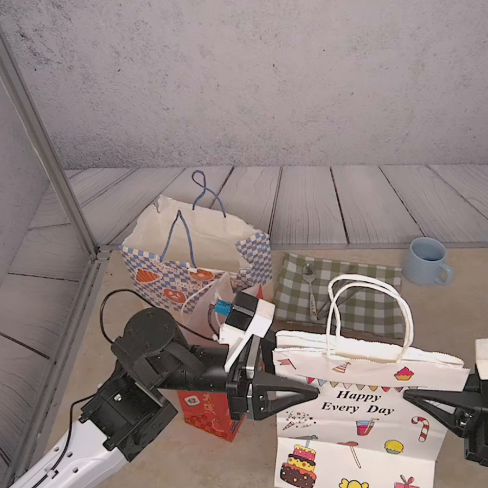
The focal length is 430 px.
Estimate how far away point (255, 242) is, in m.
0.90
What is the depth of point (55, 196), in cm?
109.9
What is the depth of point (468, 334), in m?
1.05
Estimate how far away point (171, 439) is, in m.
0.88
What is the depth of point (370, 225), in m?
1.22
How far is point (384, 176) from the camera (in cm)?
110.9
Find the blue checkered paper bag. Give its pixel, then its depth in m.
(171, 248), 0.851 m
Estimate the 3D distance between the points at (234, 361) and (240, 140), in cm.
68.4
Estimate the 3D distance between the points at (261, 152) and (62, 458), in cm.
80.2
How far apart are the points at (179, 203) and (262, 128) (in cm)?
26.4
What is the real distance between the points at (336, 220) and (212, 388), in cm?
79.2
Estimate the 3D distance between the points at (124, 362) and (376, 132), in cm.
81.3
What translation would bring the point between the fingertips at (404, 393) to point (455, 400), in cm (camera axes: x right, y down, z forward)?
4.3, -0.3, -3.8
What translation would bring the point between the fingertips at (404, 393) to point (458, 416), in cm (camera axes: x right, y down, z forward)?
5.4, 2.0, -2.0
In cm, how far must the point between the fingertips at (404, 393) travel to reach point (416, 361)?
6.4
